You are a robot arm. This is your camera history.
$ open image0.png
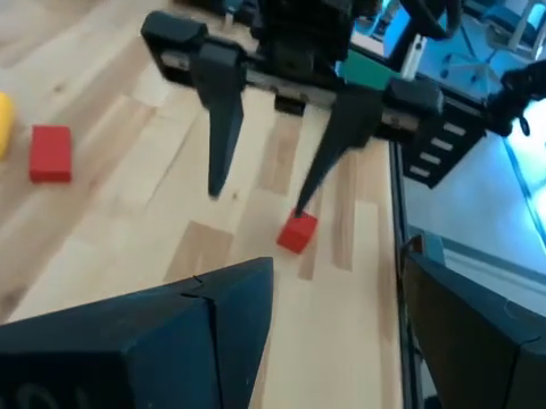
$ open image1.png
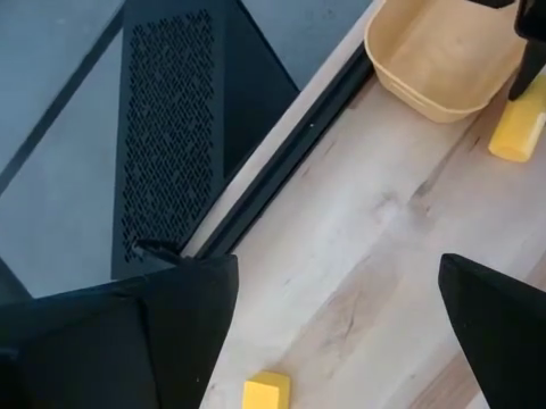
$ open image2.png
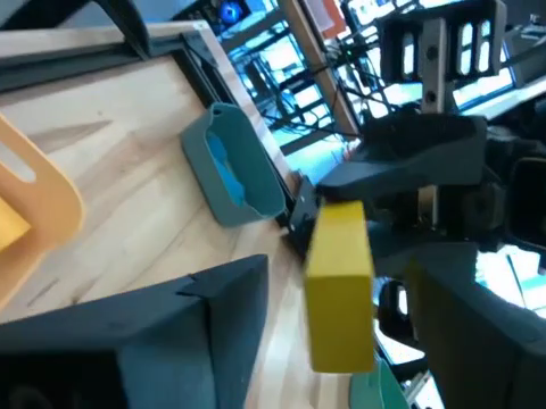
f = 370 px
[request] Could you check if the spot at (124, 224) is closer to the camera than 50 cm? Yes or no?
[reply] Yes
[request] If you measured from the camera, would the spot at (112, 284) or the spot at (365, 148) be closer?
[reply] spot at (365, 148)
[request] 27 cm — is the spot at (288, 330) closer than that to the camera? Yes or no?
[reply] No
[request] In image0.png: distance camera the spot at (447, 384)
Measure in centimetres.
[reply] 7.6
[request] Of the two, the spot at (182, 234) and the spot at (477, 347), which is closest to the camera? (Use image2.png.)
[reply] spot at (477, 347)
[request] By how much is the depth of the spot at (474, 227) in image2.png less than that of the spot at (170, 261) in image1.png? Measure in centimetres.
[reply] 15.7
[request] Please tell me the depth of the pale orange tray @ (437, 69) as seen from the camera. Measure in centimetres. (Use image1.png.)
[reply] 30.3
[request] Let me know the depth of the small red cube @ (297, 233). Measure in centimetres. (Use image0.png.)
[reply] 36.9
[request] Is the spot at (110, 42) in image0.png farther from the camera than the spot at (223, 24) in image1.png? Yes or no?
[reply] No
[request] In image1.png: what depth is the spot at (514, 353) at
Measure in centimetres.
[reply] 7.0
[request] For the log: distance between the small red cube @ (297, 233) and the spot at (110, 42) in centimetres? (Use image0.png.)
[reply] 37.5
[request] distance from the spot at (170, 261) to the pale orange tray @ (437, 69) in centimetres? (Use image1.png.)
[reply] 28.6
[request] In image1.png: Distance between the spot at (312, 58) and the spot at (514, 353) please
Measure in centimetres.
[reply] 129.5
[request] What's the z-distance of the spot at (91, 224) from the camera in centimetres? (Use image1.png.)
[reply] 140.0
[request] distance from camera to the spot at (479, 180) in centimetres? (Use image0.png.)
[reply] 219.9
